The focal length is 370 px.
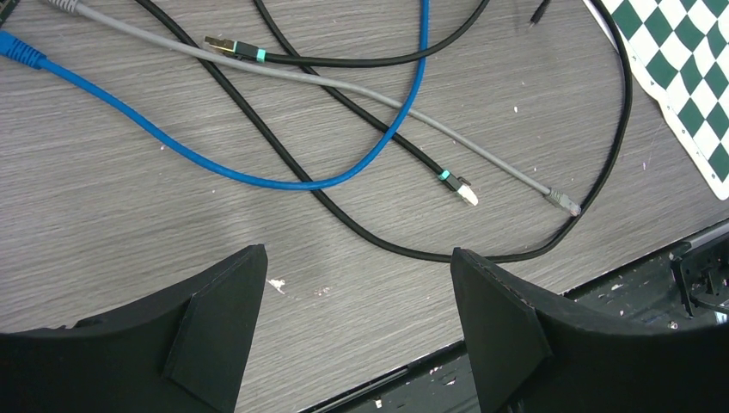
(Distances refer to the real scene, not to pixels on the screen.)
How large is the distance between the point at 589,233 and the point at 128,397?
0.428 meters

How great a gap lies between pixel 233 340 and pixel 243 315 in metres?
0.011

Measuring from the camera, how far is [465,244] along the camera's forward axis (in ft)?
1.111

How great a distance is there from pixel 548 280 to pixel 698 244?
23.3cm

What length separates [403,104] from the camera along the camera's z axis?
0.321 m

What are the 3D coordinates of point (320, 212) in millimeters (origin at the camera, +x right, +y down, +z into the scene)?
(-35, 4, 296)

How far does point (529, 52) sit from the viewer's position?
37.4cm

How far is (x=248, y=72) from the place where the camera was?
28.2cm

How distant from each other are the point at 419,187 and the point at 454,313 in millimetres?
117

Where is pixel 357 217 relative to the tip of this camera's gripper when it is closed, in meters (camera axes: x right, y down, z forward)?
(-0.003, -0.010, 0.156)

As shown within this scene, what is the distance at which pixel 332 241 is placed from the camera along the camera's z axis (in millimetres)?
298

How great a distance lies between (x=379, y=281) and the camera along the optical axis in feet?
1.016

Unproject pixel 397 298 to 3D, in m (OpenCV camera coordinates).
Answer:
(0.028, 0.078, 0.314)

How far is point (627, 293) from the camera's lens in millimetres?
402

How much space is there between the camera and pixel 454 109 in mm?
341

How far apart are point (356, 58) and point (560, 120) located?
22.5 centimetres

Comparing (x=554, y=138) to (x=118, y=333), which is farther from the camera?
(x=554, y=138)

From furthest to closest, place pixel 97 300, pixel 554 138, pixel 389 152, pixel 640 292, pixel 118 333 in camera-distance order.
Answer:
pixel 640 292 → pixel 554 138 → pixel 389 152 → pixel 97 300 → pixel 118 333

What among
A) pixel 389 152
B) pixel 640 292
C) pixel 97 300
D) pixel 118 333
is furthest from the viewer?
pixel 640 292

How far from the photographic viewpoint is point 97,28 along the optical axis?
9.86 inches

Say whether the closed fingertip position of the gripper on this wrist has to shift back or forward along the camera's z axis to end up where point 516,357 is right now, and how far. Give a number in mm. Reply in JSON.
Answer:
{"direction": "back", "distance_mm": 62}

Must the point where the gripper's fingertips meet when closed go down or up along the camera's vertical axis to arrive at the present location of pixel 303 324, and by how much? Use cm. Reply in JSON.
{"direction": "down", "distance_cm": 7.3}

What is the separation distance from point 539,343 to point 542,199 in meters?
0.329

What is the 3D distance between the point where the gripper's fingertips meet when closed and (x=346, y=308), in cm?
16.3

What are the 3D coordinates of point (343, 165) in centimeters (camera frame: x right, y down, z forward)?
(-1.7, -3.4, 30.4)

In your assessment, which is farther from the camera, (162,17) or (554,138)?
(554,138)

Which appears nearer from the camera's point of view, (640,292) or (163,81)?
(163,81)
